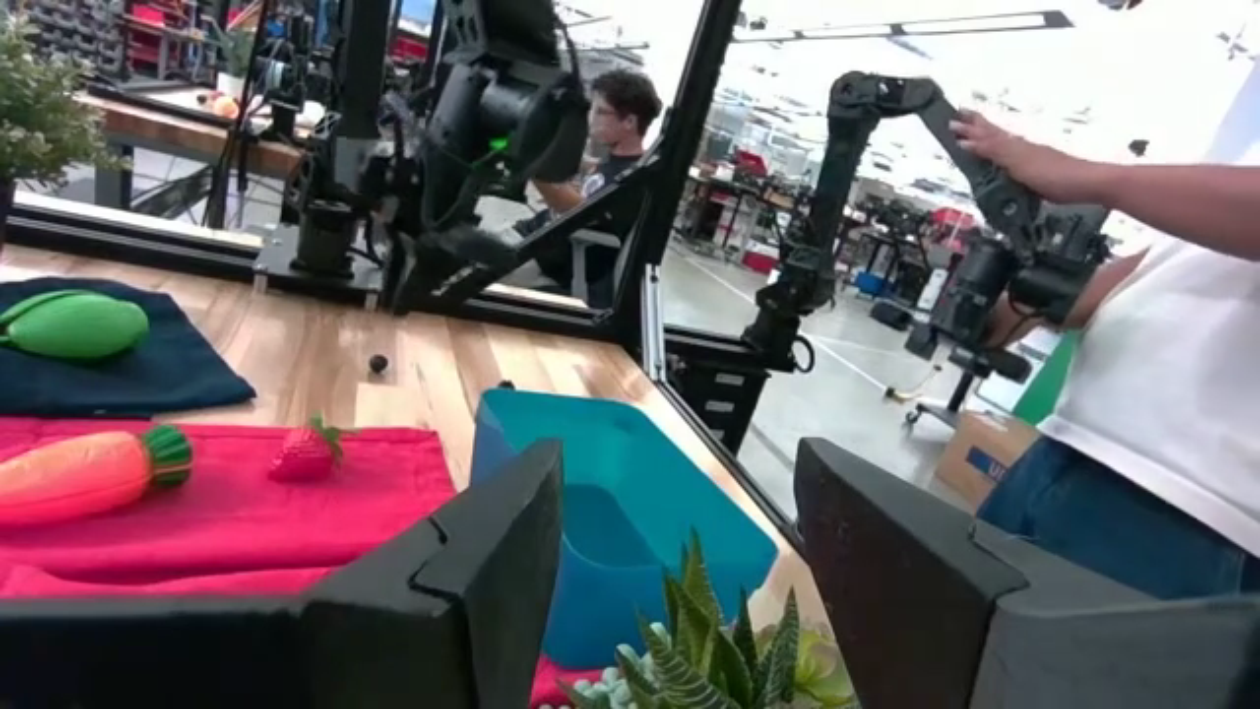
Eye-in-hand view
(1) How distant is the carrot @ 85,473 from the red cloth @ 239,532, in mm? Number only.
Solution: 73
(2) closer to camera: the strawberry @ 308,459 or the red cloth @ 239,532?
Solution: red cloth
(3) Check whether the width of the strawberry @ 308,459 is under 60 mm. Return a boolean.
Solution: true
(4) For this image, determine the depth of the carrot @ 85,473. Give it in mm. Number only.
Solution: 303
